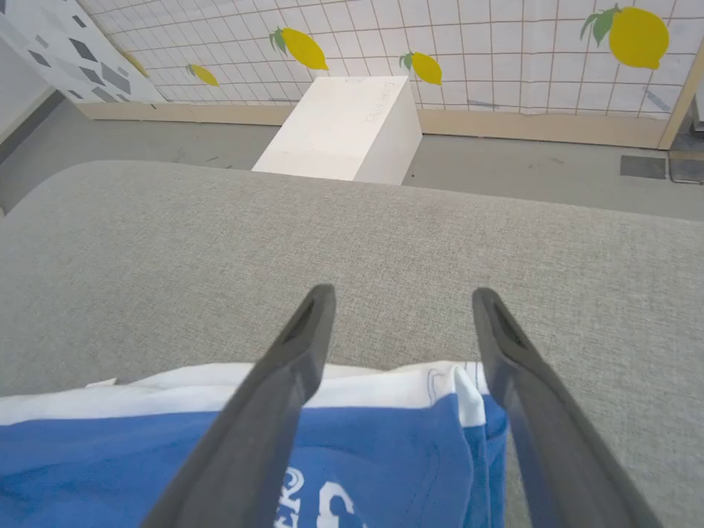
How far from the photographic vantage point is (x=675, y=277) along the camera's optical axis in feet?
0.529

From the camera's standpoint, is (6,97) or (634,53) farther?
(6,97)

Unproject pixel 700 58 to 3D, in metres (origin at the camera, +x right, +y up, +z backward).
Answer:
(0.490, 0.292, -0.440)

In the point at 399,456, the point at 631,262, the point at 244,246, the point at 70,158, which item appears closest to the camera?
the point at 399,456

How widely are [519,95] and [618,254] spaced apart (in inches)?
21.88

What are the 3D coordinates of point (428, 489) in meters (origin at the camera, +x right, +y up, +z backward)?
(0.027, -0.079, -0.125)

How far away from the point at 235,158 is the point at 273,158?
35.4 cm

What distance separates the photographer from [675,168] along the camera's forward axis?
0.557 meters

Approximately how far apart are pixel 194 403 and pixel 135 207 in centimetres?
24.1

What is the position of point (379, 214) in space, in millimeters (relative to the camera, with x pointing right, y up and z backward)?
(20, 34, -250)

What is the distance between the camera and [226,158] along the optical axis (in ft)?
3.362

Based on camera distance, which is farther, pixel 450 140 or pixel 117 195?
pixel 450 140

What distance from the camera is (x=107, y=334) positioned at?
0.260 meters

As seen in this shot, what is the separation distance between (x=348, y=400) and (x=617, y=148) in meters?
0.725

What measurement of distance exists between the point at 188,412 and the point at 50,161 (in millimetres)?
1668

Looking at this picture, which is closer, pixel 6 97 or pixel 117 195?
pixel 117 195

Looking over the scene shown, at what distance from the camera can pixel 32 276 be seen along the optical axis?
0.337 meters

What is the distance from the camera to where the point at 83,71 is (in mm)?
1155

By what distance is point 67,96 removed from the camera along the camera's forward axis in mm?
1364

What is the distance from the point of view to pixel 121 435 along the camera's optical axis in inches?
7.04

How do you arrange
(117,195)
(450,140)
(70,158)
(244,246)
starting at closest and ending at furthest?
(244,246), (117,195), (450,140), (70,158)

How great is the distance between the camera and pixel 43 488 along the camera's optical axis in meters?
0.180

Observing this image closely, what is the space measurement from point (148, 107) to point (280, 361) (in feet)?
4.529
